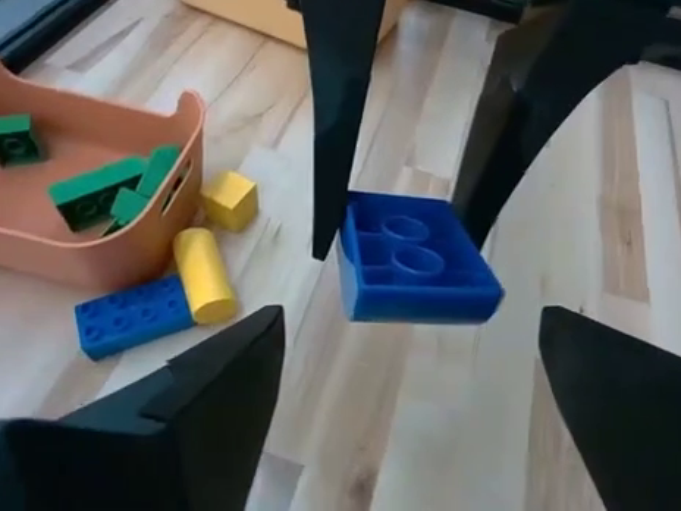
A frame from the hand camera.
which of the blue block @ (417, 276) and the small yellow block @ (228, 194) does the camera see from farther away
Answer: the small yellow block
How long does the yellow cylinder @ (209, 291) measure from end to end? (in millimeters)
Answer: 68 mm
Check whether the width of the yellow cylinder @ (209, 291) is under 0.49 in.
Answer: no
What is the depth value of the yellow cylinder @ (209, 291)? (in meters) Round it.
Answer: 0.30 m
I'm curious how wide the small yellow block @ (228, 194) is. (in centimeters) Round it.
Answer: 4 cm
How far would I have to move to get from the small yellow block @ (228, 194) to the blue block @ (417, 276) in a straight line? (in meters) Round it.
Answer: 0.26 m
